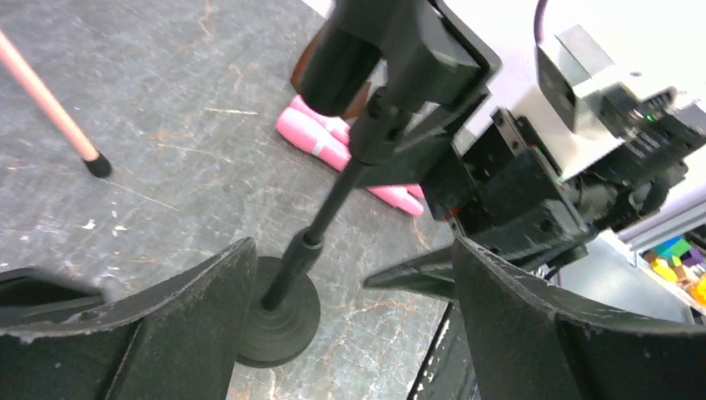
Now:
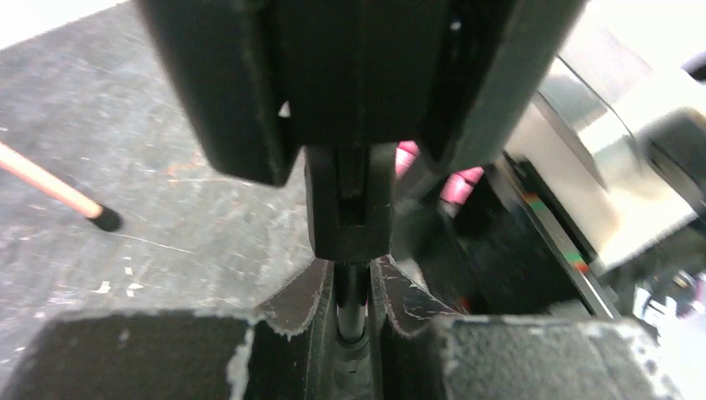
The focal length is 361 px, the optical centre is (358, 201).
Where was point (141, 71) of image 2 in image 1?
[137, 41]
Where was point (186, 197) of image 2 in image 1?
[173, 161]
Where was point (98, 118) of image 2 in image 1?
[91, 75]
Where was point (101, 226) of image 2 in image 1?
[91, 170]
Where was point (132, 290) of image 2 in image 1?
[116, 230]
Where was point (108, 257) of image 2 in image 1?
[95, 199]
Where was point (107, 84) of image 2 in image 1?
[102, 46]
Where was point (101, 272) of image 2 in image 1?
[88, 211]
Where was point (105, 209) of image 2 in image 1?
[100, 155]
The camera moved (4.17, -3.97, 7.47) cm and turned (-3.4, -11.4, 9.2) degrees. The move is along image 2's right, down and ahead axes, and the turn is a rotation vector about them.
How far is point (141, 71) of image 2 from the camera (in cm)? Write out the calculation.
Same point in image 1: (137, 41)
Lens distortion: small
With the camera's turn undone = (137, 41) rotated by (3.4, 11.4, -9.2) degrees = (200, 62)
Parallax in x = 200 - 141 = 59 px
Pixels from centre = 200 - 358 = -158 px
Depth = (focal length × move right - pixels from centre × move ahead) / parallax = (361 × 4.17 - (-158) × 7.47) / 59 = (1505.37 - (-1180.26)) / 59 = 2685.63 / 59 = 45.5 cm
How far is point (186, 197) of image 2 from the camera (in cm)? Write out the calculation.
Same point in image 1: (173, 161)
Lens distortion: small
With the camera's turn undone = (173, 161) rotated by (3.4, 11.4, -9.2) degrees = (250, 166)
Parallax in x = 250 - 186 = 64 px
Pixels from centre = 250 - 358 = -108 px
Depth = (focal length × move right - pixels from centre × move ahead) / parallax = (361 × 4.17 - (-108) × 7.47) / 64 = (1505.37 - (-806.76)) / 64 = 2312.13 / 64 = 36.1 cm
